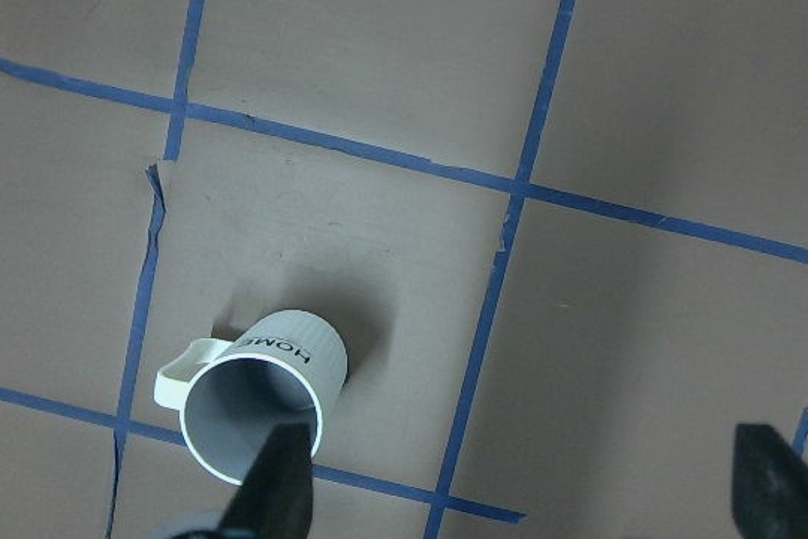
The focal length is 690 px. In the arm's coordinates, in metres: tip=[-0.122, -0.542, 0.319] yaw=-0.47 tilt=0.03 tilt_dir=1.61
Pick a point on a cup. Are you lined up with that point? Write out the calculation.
Cup: at (231, 391)
Where the gripper would land: (491, 233)
Gap right in the image ≈ -0.178 m
Gap up in the image ≈ -0.100 m
Image right, in the arm's axes = (cos(yaw), sin(yaw)) = (cos(-0.47), sin(-0.47)) = (0.892, -0.453)
Image up, in the arm's axes = (-sin(yaw), cos(yaw)) = (0.453, 0.892)
Move = gap right * image right + gap up * image up = -0.178 * (0.892, -0.453) + (-0.100) * (0.453, 0.892) = (-0.204, -0.009) m
Goal = tip + move = (-0.122, -0.542) + (-0.204, -0.009) = (-0.326, -0.551) m
Distance to move = sqrt((-0.204)^2 + (-0.009)^2) = 0.204 m
Lined up (within 0.02 m)? 0.204 >= 0.02, so no
